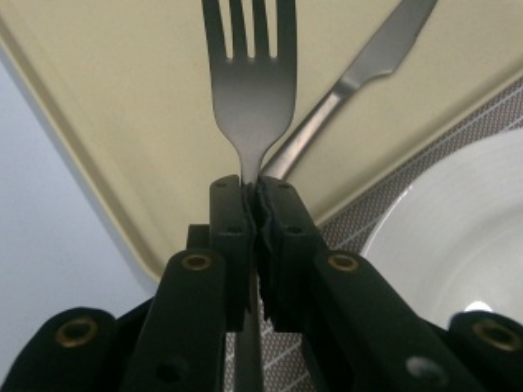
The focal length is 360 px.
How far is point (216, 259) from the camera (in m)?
0.073
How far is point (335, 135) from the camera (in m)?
0.187
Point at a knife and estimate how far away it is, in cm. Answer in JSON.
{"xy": [380, 58], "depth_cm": 19.2}
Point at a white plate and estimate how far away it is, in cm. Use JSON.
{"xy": [467, 247], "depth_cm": 15.3}
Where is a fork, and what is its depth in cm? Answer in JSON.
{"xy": [253, 79], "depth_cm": 10.0}
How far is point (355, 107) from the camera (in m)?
0.190
